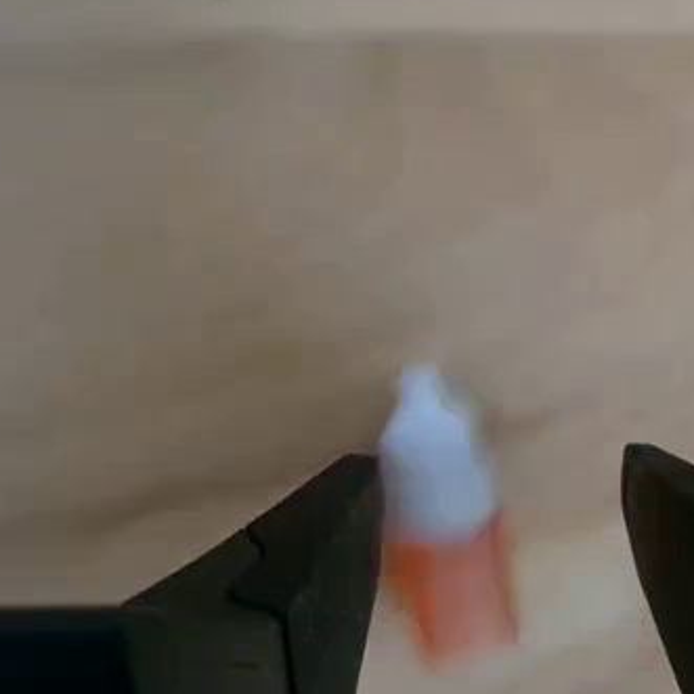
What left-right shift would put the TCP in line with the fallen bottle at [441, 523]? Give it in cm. 1.0 to the left
